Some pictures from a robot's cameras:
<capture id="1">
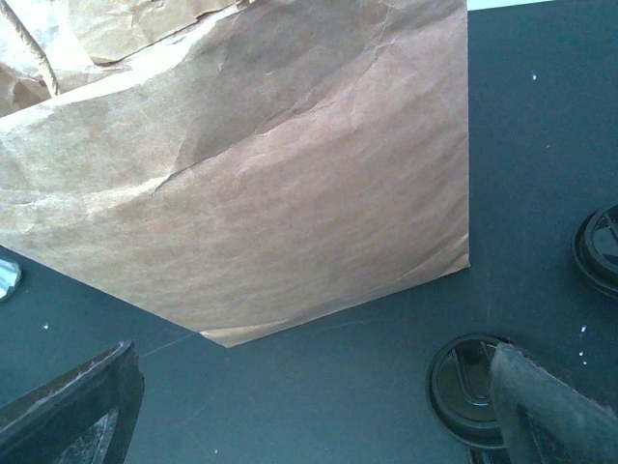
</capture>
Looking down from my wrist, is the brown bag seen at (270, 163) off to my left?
yep
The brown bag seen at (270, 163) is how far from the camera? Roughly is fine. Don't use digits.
seven inches
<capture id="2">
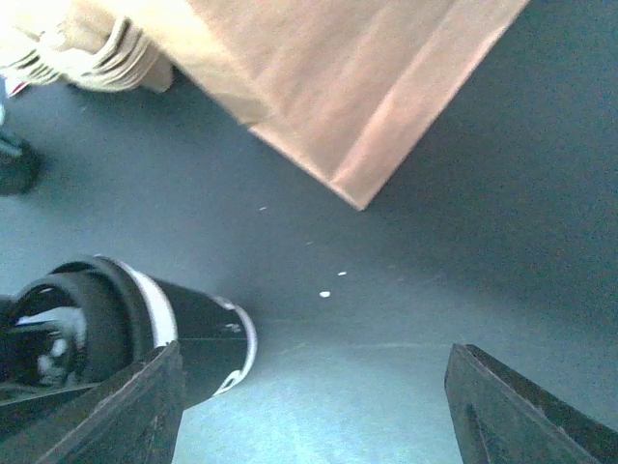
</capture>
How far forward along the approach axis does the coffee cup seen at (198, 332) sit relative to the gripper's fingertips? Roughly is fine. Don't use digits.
three inches
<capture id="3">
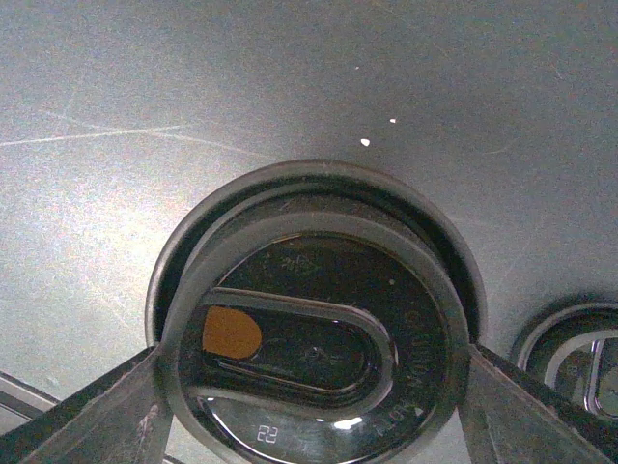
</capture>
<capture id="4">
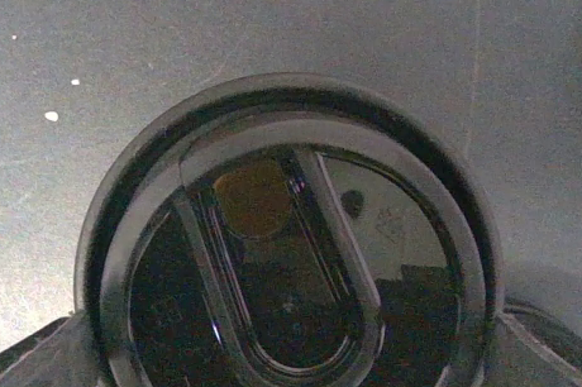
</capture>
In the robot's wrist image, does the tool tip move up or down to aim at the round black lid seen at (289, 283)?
up
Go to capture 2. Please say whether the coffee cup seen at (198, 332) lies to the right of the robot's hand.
nope
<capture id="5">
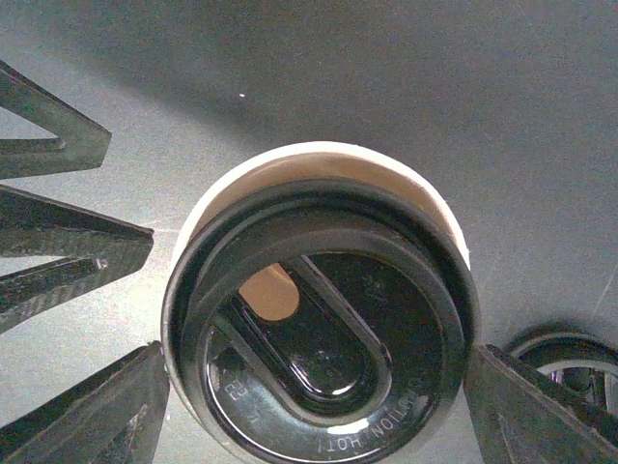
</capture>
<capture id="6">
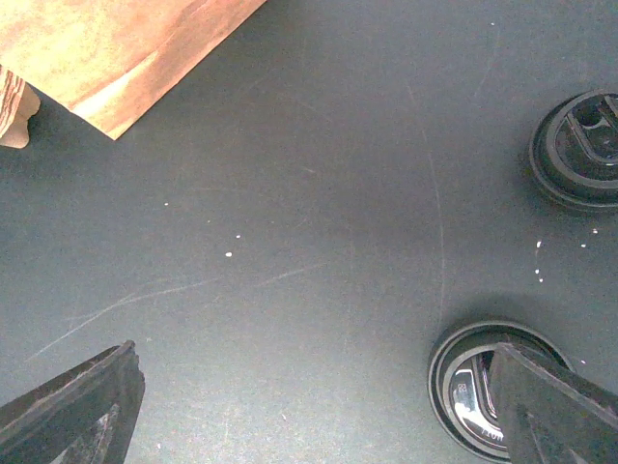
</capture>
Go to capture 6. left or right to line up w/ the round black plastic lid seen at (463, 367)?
right
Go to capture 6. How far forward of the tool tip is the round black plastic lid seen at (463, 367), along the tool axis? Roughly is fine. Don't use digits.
four inches
